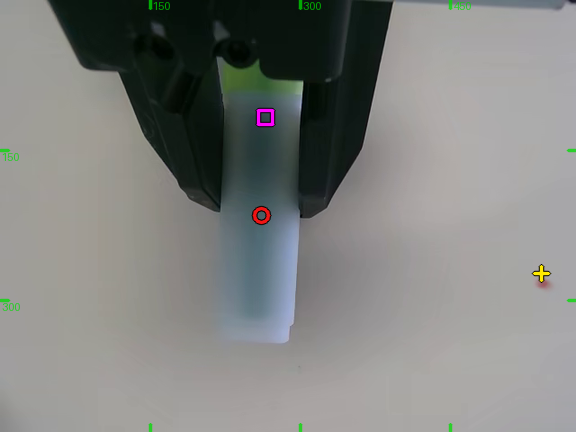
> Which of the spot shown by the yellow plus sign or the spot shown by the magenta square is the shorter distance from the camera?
the spot shown by the magenta square
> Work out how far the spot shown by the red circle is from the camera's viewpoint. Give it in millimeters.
113 mm
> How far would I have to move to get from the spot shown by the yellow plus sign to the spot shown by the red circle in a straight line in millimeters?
112 mm
